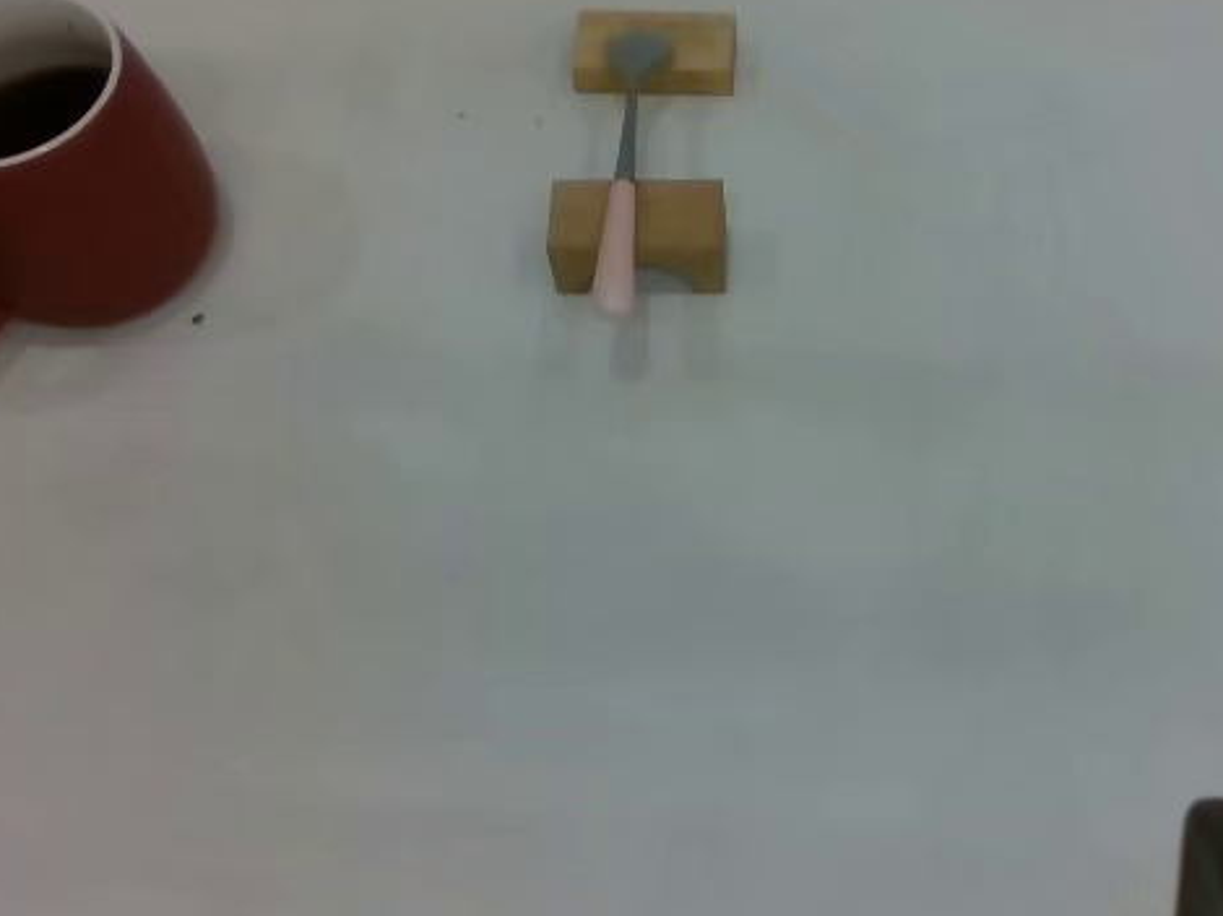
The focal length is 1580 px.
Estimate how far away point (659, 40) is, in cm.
61.1
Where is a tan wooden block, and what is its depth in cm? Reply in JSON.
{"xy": [703, 35], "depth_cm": 61.3}
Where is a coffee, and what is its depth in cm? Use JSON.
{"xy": [32, 110], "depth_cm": 53.4}
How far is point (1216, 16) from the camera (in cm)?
64.1
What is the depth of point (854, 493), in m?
0.53
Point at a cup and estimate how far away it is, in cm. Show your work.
Pixel: (74, 230)
Opposite edges: (80, 6), (80, 326)
Apparent size = 326 - 6 = 320 px
Real size: about 10.6 cm
Distance = focal length * real size / apparent size = 1580 * 10.6 / 320 = 52.3 cm
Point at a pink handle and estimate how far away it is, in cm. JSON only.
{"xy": [615, 256], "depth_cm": 53.4}
